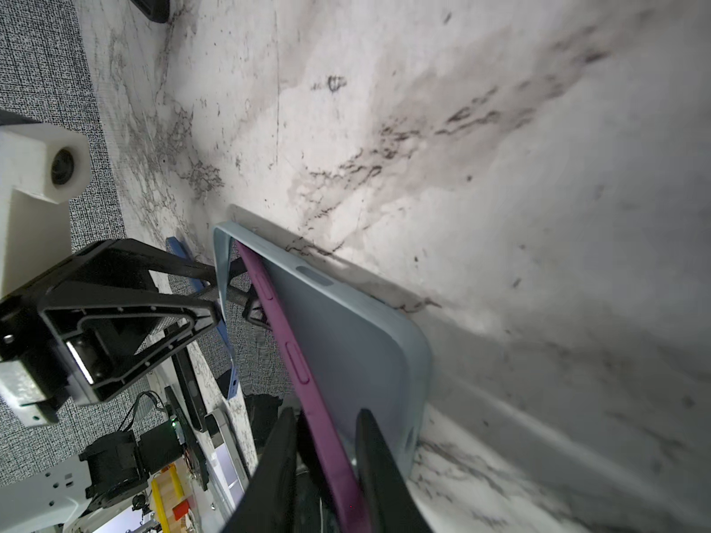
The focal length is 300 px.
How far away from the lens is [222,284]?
7.10 inches

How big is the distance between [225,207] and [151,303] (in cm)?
6.8

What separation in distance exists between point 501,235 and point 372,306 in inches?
1.86

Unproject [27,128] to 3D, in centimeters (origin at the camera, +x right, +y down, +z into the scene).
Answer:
(-15.6, -6.2, 12.7)

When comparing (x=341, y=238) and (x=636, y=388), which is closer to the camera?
(x=636, y=388)

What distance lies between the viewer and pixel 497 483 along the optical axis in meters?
0.091

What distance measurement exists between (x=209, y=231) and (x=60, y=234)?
85 millimetres

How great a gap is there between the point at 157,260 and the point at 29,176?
74mm

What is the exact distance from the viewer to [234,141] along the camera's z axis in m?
0.157

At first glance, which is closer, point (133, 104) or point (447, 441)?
point (447, 441)

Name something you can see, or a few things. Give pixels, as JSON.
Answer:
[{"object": "phone case", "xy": [354, 345]}]

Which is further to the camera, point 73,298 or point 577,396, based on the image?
point 73,298

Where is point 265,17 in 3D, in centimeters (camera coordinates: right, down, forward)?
(-3.7, -9.5, 11.5)

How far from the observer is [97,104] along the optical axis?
49.8 centimetres

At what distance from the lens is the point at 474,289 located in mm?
82

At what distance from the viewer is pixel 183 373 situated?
1.222ft

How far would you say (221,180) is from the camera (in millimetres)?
180

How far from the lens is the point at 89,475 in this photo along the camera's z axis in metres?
0.392
